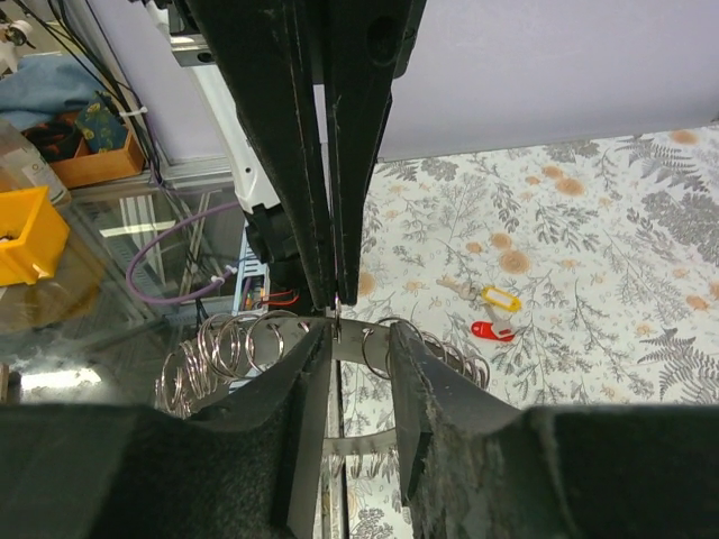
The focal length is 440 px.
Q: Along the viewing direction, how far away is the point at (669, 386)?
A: 44.6 centimetres
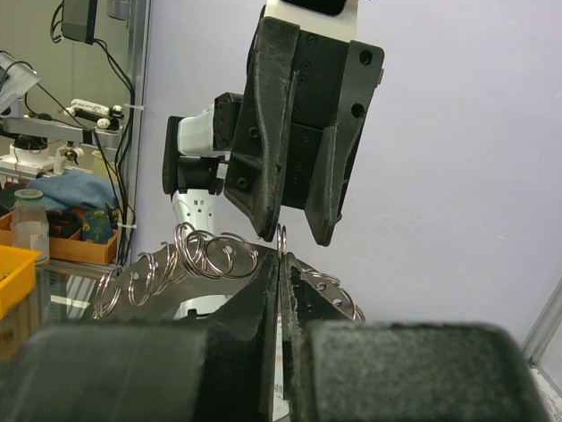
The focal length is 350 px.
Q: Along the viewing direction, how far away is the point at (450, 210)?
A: 76.0 centimetres
